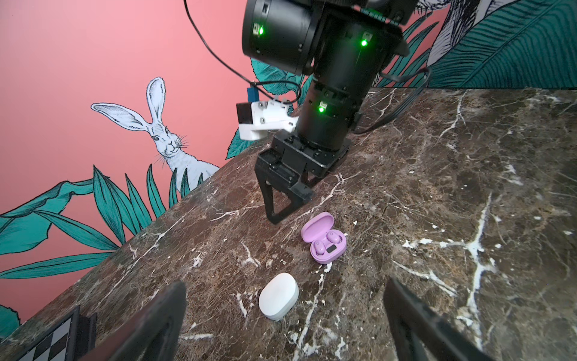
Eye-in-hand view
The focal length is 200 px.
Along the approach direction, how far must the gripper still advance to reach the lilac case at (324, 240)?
About 18.4cm
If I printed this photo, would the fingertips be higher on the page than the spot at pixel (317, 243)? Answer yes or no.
No
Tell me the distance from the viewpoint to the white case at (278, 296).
About 28.1cm
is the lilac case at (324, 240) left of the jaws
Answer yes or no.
No
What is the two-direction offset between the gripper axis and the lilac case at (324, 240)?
7.1cm to the right, 14.7cm down
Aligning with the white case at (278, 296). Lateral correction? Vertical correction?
0.3cm to the left, 18.0cm down
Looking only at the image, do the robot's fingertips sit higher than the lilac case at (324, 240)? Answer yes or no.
No
